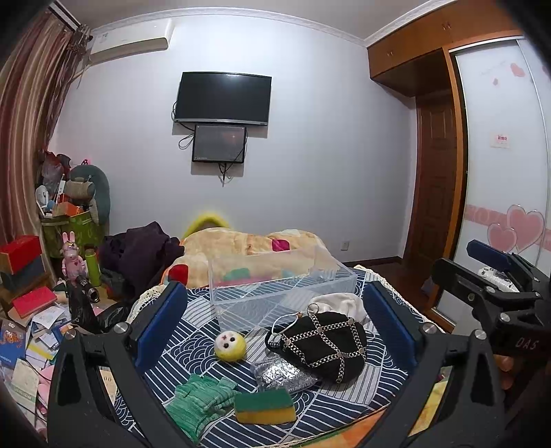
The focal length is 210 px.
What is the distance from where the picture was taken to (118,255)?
2.284 feet

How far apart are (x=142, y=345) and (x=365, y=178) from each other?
2.121 meters

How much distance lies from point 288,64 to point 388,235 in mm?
2040

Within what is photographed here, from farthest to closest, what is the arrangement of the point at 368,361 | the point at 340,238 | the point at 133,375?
the point at 340,238 → the point at 368,361 → the point at 133,375

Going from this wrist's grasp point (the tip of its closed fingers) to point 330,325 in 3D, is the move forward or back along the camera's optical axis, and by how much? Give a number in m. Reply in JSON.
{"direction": "forward", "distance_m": 0.128}

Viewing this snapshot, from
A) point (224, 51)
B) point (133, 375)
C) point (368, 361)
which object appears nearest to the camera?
point (133, 375)

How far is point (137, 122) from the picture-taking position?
4.190ft

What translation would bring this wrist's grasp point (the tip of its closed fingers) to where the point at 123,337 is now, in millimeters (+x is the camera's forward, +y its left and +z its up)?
(-74, 59, -10)

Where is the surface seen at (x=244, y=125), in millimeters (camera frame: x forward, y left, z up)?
(1479, 238, 734)

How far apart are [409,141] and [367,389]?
2.561m

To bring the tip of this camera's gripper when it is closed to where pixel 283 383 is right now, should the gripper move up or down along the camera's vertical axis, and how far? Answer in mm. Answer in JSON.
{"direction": "down", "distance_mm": 160}

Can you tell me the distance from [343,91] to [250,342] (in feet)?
6.794

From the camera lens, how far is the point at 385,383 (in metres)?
0.194

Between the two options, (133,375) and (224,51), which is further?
(224,51)

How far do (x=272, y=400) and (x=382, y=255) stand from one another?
2.391 metres

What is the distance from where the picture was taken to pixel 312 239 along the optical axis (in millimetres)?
1046

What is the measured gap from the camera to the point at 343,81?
1.615 meters

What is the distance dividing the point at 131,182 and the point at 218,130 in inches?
31.94

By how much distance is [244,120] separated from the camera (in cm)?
145.0

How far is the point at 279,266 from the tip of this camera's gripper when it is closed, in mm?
352

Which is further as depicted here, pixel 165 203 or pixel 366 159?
pixel 366 159

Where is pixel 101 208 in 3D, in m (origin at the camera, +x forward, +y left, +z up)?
(1.214, 1.337, 0.108)

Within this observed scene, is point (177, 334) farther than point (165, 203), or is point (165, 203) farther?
point (165, 203)

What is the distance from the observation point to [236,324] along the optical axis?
0.307 meters

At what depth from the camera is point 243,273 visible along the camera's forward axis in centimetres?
45.0

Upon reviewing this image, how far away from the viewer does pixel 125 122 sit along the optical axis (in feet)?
4.087

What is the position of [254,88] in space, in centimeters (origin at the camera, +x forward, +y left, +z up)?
(140.3, 16.3, 104.3)
